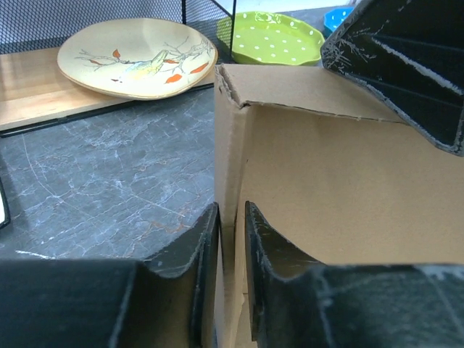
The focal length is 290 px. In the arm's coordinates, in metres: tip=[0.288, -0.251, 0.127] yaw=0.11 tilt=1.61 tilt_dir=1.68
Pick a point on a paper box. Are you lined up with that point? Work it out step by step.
Paper box: at (342, 177)
Spot straight below the gripper: (233, 210)
Gap right in the picture: about 0.075 m
Gap up in the picture: about 0.042 m
Picture right, in the arm's axes = (cos(yaw), sin(yaw)) = (cos(0.11), sin(0.11)) = (0.994, 0.110)
Picture up, in the arm's axes = (-sin(yaw), cos(yaw)) = (-0.110, 0.994)
Move = gap right * picture right + gap up * picture up = 0.075 * (0.994, 0.110) + 0.042 * (-0.110, 0.994) = (0.070, 0.050) m
Target = tip + move = (0.288, -0.251) + (0.070, 0.050) = (0.358, -0.201) m
Length of the move = sqrt(0.070^2 + 0.050^2) = 0.086 m
Lined up (within 0.02 m)? 0.086 >= 0.02, so no
